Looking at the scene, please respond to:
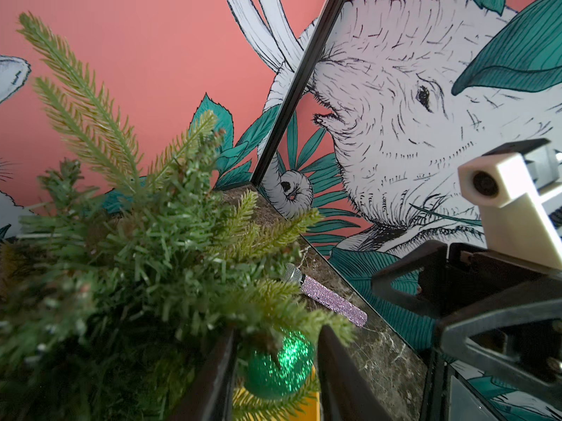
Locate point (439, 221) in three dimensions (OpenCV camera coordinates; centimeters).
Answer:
(38.7, 2.5, 58.5)

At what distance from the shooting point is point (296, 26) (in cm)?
58.9

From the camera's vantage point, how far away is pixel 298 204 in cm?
83.3

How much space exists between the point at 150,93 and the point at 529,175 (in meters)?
0.53

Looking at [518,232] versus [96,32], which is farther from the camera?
[96,32]

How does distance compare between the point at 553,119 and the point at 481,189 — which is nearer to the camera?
the point at 481,189

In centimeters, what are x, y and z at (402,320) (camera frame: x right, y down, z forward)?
(34.9, 29.6, 69.6)

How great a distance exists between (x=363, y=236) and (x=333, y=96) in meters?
0.39

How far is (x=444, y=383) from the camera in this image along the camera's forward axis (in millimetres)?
603

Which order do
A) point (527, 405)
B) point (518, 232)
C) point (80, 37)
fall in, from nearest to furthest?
1. point (518, 232)
2. point (80, 37)
3. point (527, 405)

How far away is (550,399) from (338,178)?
0.62 metres

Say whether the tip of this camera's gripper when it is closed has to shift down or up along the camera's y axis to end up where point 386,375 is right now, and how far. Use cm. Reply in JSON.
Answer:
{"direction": "down", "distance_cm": 30.1}

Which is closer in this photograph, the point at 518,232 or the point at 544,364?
the point at 544,364

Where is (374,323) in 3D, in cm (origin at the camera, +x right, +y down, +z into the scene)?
(25.1, 28.2, 64.5)

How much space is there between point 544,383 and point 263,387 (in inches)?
5.93

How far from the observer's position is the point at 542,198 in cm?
15.2

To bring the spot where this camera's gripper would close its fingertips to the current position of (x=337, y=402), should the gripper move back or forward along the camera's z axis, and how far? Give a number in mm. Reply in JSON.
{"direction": "back", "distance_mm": 27}

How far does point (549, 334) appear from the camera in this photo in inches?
5.12

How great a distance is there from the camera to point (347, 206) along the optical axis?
72.3 cm

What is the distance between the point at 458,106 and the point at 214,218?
602 millimetres

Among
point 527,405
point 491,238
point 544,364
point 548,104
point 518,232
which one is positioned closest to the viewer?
point 544,364

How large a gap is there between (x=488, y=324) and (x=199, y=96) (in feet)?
1.86

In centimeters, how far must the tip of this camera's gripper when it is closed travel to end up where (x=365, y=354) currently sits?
57.1

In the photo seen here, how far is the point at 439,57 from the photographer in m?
0.51

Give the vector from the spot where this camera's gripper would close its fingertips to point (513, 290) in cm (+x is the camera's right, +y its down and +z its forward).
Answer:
(13.3, -0.6, 4.1)

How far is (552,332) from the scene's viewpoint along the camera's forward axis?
12.9cm

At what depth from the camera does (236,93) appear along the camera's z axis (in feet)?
1.92
